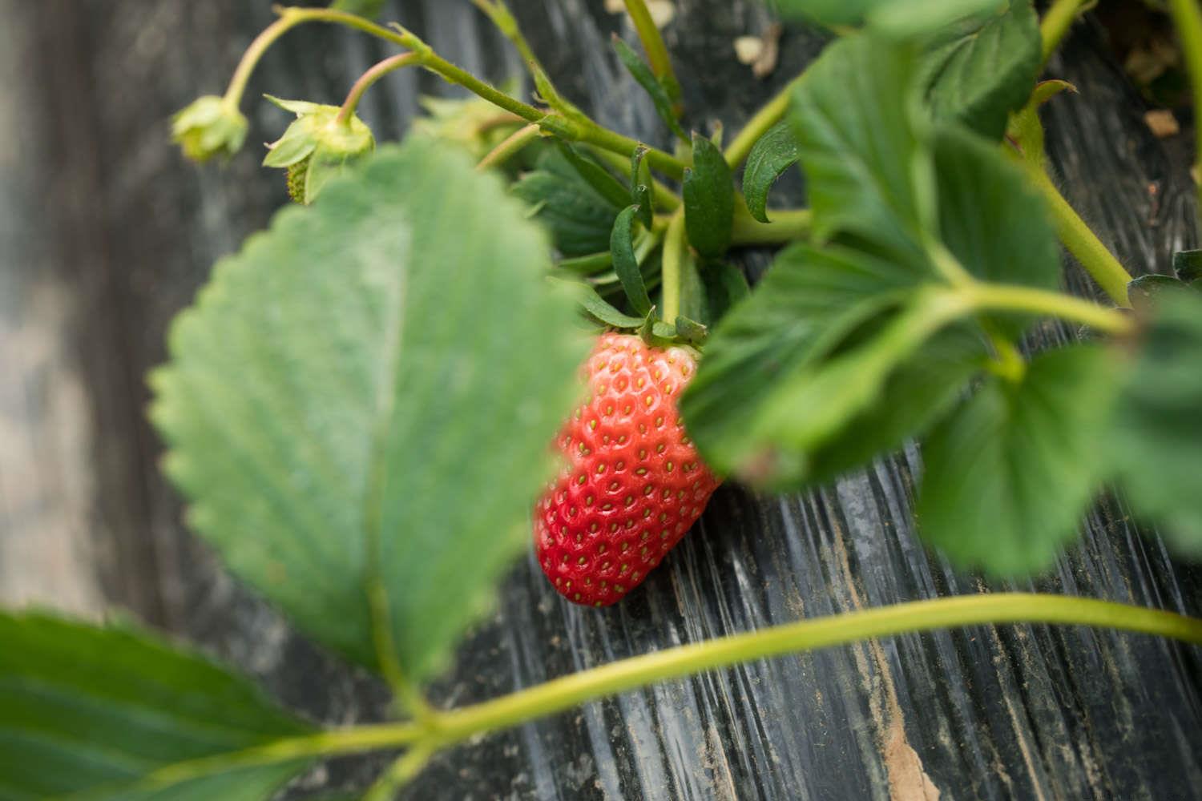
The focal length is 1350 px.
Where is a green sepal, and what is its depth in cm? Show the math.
Location: (629, 261)
Edges: (620, 211), (639, 314)
Apparent size = √((639 - 620)² + (314 - 211)²) = 105 px
Real size ≈ 1.7 cm
Distance from the camera = focal length · real size / apparent size = 1350 · 1.7 / 105 = 21.9 cm
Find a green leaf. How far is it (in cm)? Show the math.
Location: (373, 401)
Edges: (324, 642), (430, 142)
Apparent size = √((430 - 324)² + (642 - 142)²) = 511 px
Real size ≈ 6.0 cm
Distance from the camera = focal length · real size / apparent size = 1350 · 6.0 / 511 = 15.9 cm
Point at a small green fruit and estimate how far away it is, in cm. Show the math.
Location: (316, 146)
Edges: (288, 170), (357, 117)
Apparent size = √((357 - 288)² + (170 - 117)²) = 87 px
Real size ≈ 1.4 cm
Distance from the camera = focal length · real size / apparent size = 1350 · 1.4 / 87 = 21.7 cm
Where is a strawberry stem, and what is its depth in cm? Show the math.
Location: (370, 81)
Edges: (334, 118), (416, 53)
Apparent size = √((416 - 334)² + (118 - 53)²) = 105 px
Real size ≈ 1.6 cm
Distance from the camera = focal length · real size / apparent size = 1350 · 1.6 / 105 = 20.6 cm
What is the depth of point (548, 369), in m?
0.15
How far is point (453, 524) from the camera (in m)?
0.16
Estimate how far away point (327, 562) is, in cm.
16.0
